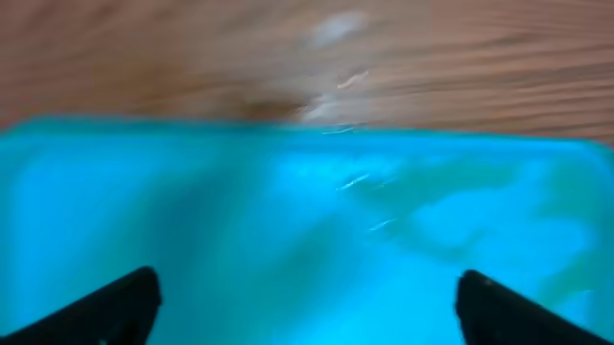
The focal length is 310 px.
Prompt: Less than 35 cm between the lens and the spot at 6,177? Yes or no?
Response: yes

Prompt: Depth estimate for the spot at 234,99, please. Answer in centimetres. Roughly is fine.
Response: 19 cm

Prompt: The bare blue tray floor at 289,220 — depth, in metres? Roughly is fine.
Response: 0.20 m

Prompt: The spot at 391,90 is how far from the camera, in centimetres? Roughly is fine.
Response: 20 cm

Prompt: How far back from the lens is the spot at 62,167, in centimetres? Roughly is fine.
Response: 18 cm

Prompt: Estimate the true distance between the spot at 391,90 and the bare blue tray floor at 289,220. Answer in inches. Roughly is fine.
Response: 4 in

